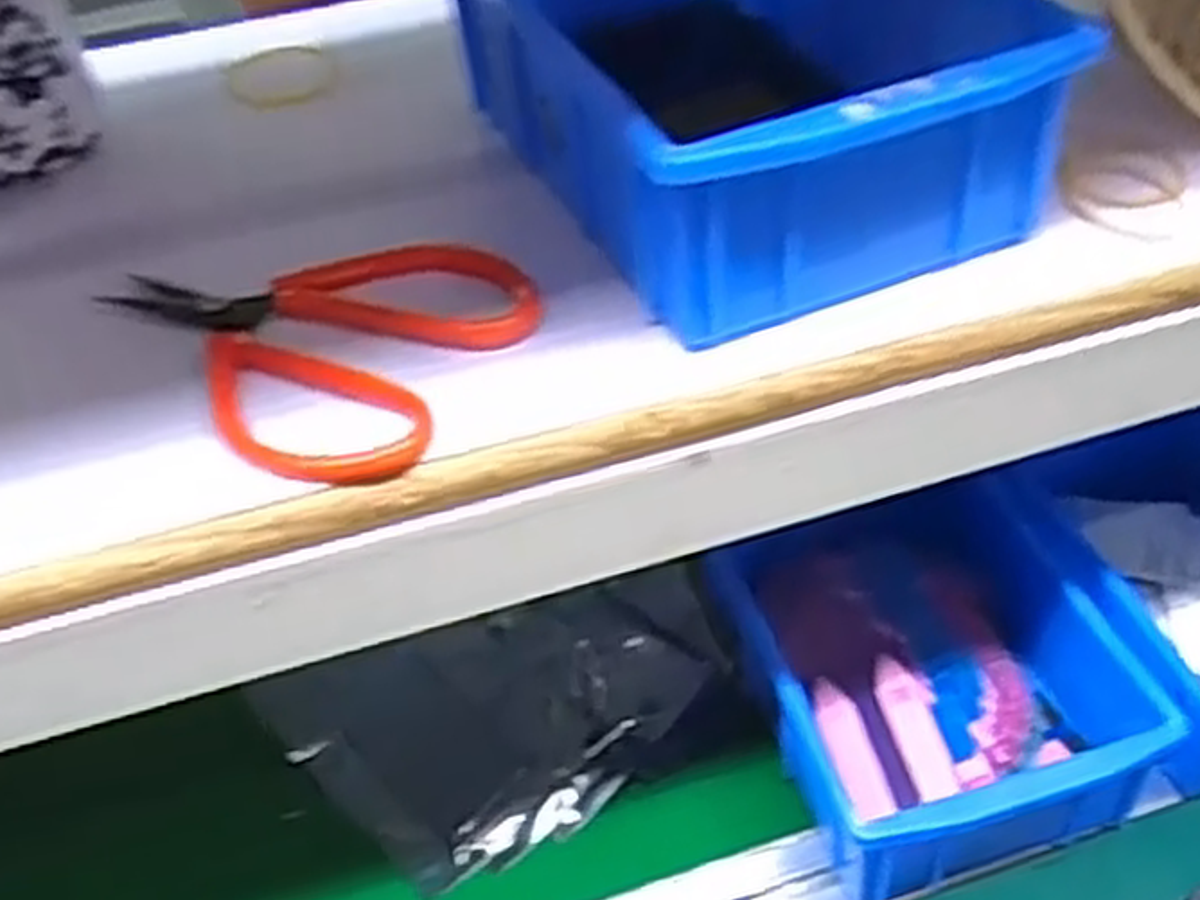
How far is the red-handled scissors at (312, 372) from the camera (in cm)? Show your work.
Opposite edges: (98, 303), (509, 260)
Actual span across the view ≈ 11.6 cm
Span in the image = √((509 - 98)² + (303 - 260)²) = 413 px
Focal length ≈ 1300 px
Distance from the camera = focal length · actual span / span in the image = 1300 · 11.6 / 413 = 36.5 cm
